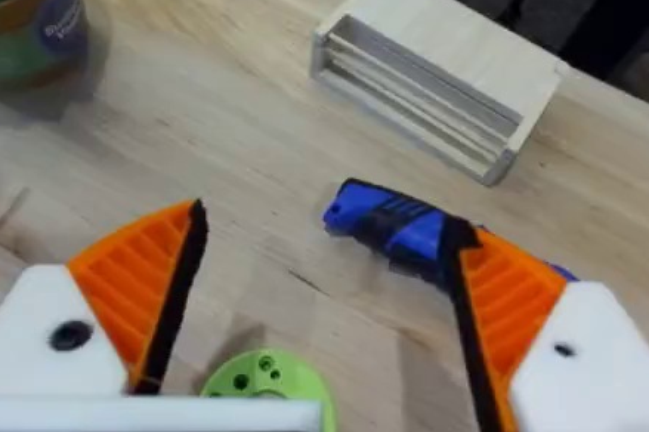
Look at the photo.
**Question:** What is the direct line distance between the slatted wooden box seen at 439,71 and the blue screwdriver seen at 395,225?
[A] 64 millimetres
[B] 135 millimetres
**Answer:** B

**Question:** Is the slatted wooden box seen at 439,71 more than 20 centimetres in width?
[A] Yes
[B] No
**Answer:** B

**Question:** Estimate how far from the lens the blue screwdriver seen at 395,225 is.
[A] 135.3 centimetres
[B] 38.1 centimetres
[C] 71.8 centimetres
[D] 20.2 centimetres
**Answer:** B

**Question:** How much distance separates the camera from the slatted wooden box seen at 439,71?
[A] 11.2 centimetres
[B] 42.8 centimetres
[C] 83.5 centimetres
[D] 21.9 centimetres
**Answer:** B

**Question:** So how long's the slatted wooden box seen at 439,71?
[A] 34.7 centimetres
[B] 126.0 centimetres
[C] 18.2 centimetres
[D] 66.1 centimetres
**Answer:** C

